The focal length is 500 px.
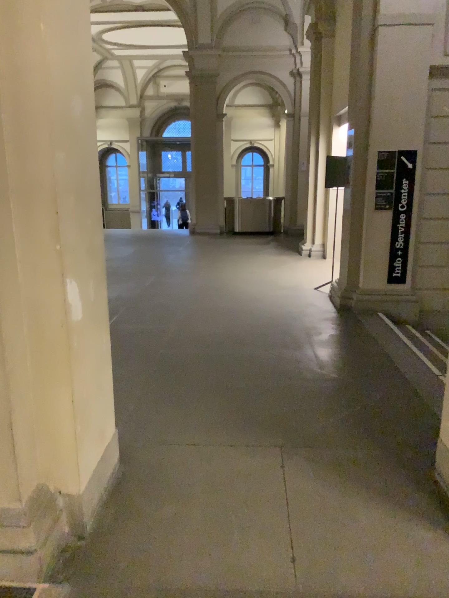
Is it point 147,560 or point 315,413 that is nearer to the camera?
point 147,560

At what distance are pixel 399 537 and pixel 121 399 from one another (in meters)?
2.06

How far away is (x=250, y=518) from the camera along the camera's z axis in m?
2.33

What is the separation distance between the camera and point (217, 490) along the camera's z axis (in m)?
2.55

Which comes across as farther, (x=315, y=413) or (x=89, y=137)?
(x=315, y=413)

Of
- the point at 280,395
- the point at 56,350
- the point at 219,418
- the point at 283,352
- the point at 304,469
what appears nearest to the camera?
the point at 56,350

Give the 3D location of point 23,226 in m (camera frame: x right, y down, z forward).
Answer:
(-0.76, -0.25, 1.90)

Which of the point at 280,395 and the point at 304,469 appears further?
the point at 280,395

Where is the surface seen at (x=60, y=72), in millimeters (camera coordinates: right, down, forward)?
(-630, -853, 1934)

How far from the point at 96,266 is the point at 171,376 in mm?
1830

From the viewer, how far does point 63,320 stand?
2.01m

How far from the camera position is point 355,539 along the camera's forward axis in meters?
2.19

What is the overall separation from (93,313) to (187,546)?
1.11 meters

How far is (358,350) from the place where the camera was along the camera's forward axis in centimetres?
455

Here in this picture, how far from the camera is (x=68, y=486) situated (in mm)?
2174

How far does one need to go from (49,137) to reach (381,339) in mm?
3906

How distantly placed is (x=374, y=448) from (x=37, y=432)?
1.89 meters

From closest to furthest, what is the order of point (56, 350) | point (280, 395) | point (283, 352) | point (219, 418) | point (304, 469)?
point (56, 350) < point (304, 469) < point (219, 418) < point (280, 395) < point (283, 352)

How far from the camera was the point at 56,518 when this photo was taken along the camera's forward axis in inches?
81.4

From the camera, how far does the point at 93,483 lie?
225 centimetres

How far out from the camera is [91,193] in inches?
90.9

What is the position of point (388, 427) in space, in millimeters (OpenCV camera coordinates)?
(1039, 853, 3150)

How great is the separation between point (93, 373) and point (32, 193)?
0.87 meters
